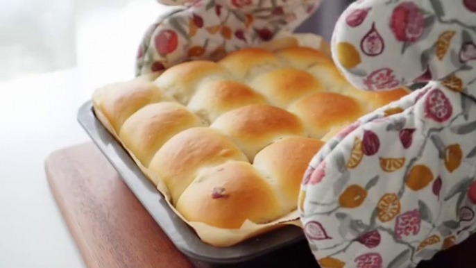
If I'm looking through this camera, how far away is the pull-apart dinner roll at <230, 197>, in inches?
~26 in
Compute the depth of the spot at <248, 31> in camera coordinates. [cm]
~89 cm
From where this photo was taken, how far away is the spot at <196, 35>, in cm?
~86 cm
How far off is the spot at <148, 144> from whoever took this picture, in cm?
~74 cm
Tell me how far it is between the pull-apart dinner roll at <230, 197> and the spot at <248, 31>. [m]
~0.28 m
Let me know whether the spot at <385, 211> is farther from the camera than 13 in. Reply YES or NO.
YES
